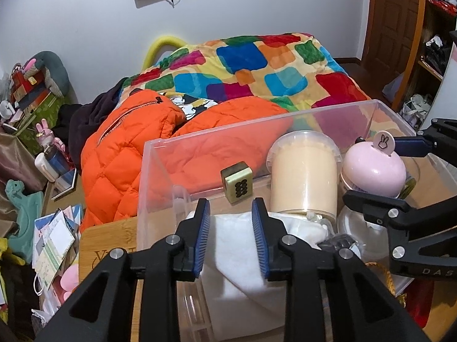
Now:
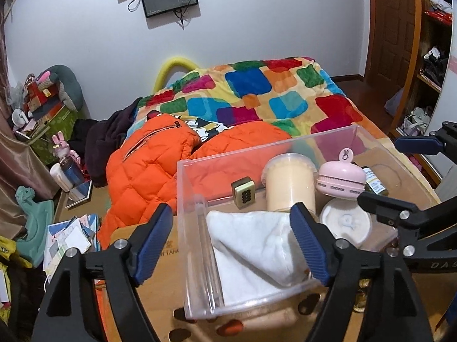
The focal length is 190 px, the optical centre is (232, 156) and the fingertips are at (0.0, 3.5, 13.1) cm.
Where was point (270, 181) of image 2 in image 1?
[277, 168]
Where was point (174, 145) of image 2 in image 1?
[152, 123]
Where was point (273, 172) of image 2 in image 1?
[282, 156]
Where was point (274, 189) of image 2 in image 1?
[283, 180]
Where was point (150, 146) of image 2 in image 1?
[125, 126]
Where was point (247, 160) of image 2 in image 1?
[242, 140]
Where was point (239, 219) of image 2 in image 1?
[230, 224]
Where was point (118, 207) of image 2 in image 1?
[91, 199]
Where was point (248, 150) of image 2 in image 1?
[239, 125]
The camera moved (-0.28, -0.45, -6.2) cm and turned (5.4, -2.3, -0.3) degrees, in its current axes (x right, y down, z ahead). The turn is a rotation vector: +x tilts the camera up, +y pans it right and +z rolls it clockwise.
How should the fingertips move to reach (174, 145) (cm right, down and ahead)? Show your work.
Same point in image 1: (152, 123)
Lens distortion: too large to triangulate
Estimated depth ≈ 32.1 cm
Right of the camera ≈ -10.1 cm
Down from the camera ≈ -1.8 cm
From the fingertips = (right, down, depth) - fingertips = (-10.1, -1.8, 32.1) - (0.0, 3.5, 13.1) = (-10.1, -5.3, 19.0) cm
Would closing now pinch that exact spot? no
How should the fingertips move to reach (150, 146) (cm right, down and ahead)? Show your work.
Same point in image 1: (125, 126)
Lens distortion: too large to triangulate
Estimated depth ≈ 33.7 cm
Right of the camera ≈ -15.6 cm
Down from the camera ≈ -1.9 cm
From the fingertips = (right, down, depth) - fingertips = (-15.6, -1.9, 33.7) - (0.0, 3.5, 13.1) = (-15.6, -5.4, 20.6) cm
Would closing now pinch that exact spot? no
